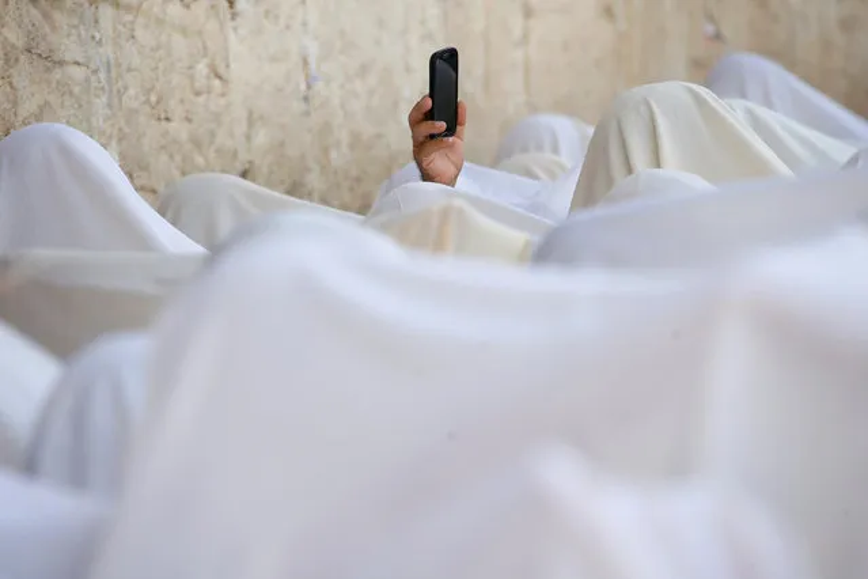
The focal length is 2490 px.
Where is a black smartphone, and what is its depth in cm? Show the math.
Position in the image: (443, 90)
Opposite edges: (443, 49), (444, 136)
Size in the image = √((444 − 443)² + (136 − 49)²) = 87 px
Actual size ≈ 12.0 cm
Distance from the camera = focal length × actual size ÷ size in the image = 2490 × 12.0 ÷ 87 = 343.4 cm
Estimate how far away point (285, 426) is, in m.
1.812
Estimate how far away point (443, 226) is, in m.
2.762
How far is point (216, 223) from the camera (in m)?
3.689
